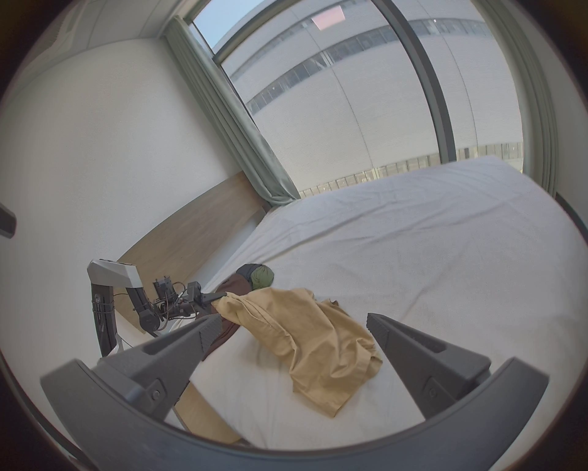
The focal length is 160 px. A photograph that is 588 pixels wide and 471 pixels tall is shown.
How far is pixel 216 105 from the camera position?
41.43 inches

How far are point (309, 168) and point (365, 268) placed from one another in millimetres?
1097

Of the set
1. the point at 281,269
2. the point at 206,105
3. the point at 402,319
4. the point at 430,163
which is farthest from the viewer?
the point at 206,105

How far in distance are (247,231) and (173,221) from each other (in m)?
0.636

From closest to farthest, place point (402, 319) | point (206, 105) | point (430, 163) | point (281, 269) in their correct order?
1. point (402, 319)
2. point (281, 269)
3. point (430, 163)
4. point (206, 105)

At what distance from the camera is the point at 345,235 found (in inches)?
27.39

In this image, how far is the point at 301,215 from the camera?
1126mm

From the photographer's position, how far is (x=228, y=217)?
123.2 centimetres

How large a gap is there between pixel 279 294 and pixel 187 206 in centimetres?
96.3

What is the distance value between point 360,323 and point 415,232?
39.1 centimetres

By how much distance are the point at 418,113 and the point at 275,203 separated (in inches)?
55.42

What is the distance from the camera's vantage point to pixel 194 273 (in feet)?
3.082

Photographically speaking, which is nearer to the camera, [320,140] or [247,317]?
[247,317]

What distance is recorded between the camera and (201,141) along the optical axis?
44.84 inches

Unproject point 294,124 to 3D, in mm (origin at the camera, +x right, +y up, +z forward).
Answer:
(2, 919, 1150)

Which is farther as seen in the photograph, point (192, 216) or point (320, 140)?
point (320, 140)

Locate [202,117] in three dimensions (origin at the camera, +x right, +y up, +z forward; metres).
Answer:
(-0.868, 1.115, 1.150)

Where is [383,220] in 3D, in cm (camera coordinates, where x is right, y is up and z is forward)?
(39.5, 6.9, 64.9)

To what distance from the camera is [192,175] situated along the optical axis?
3.492 ft

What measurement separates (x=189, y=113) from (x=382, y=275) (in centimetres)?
183.1

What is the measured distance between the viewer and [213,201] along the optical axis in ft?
3.747

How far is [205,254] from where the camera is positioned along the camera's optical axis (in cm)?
102.6

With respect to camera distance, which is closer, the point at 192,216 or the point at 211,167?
the point at 192,216
